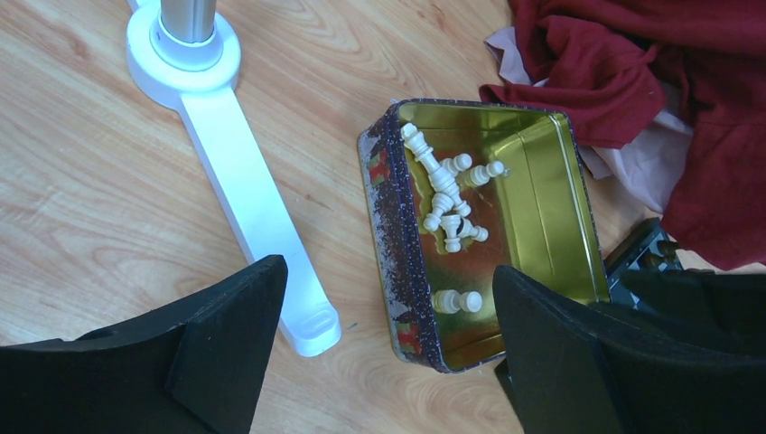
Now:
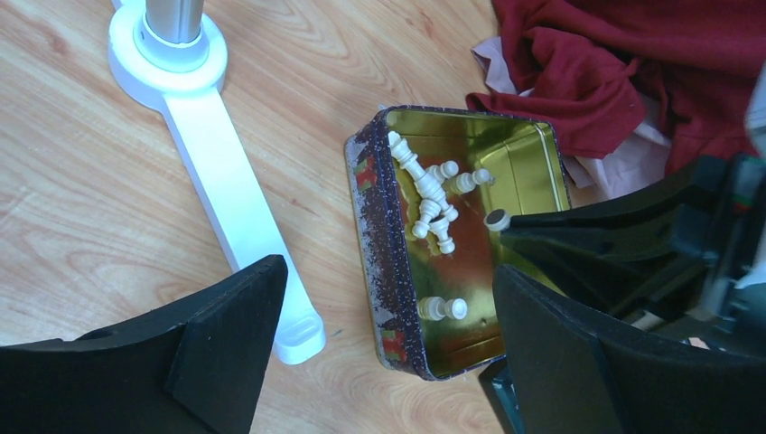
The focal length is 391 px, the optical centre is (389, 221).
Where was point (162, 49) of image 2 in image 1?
[177, 49]
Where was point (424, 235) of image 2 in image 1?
[435, 228]
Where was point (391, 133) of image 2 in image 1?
[407, 125]
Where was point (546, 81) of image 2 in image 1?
[561, 71]
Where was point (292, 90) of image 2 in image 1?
[304, 86]
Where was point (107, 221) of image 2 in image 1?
[128, 218]
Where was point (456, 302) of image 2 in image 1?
[471, 295]
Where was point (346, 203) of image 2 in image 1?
[360, 198]
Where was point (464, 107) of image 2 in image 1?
[477, 99]
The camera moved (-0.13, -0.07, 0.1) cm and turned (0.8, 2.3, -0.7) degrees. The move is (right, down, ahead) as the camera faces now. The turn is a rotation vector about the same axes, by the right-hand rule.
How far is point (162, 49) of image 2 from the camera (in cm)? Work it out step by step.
Match in image 1: (177, 49)
Lens distortion: small
Without the rotation = (177, 49) rotated by (-0.8, -2.3, 0.7) degrees = (160, 49)
Disparity in x = 160 - 162 = -2 px, too small to triangulate
Depth by eye: about 19.3 cm
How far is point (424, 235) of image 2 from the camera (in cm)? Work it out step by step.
Match in image 1: (435, 228)
Lens distortion: small
Without the rotation = (435, 228) rotated by (-0.8, -2.3, 0.7) degrees = (419, 234)
Disparity in x = 419 - 424 = -5 px, too small to triangulate
Depth by eye: about 28.6 cm
